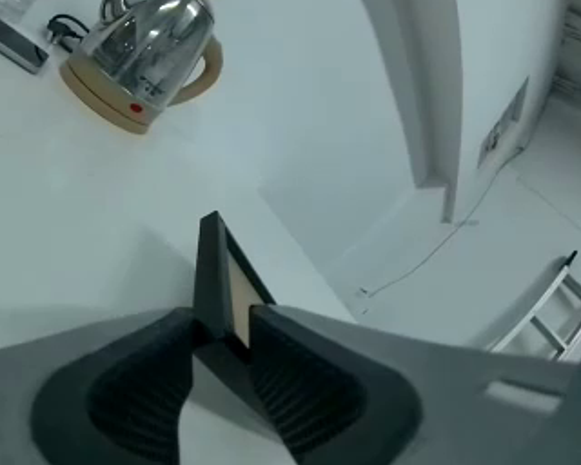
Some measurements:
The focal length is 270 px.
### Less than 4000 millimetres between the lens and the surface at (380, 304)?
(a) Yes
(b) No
a

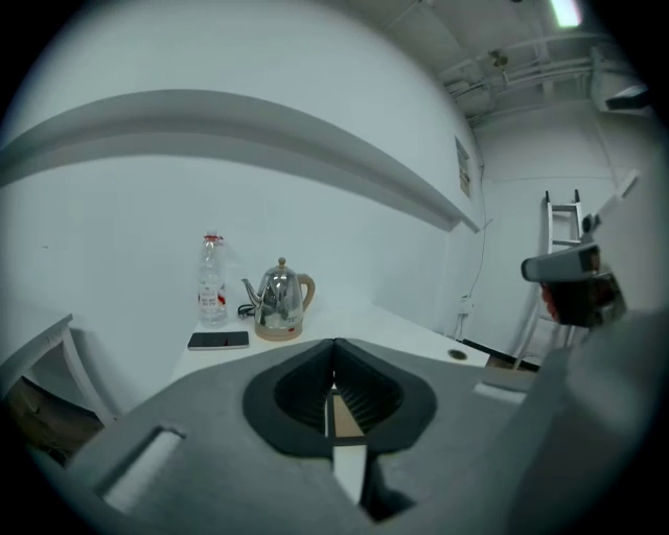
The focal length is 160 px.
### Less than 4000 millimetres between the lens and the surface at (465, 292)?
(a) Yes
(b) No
a

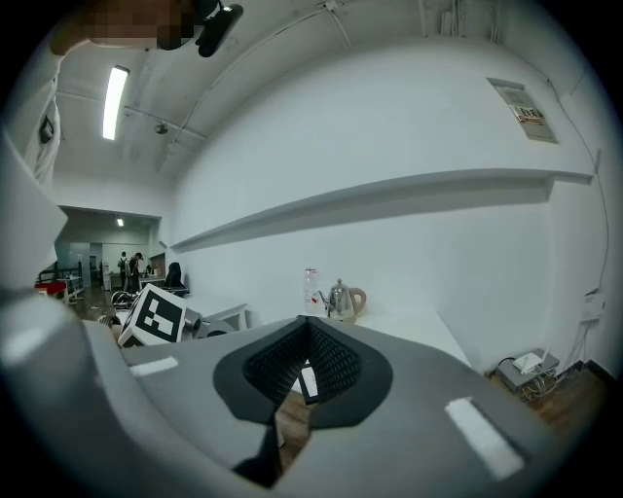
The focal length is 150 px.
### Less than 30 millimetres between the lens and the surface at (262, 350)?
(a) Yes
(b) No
b

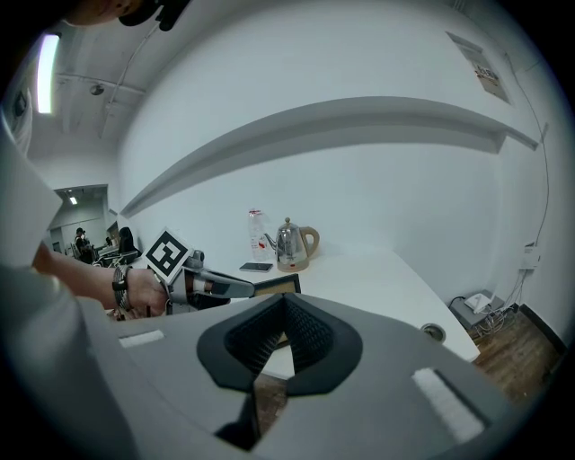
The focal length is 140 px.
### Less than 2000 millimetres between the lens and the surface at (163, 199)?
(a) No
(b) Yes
b

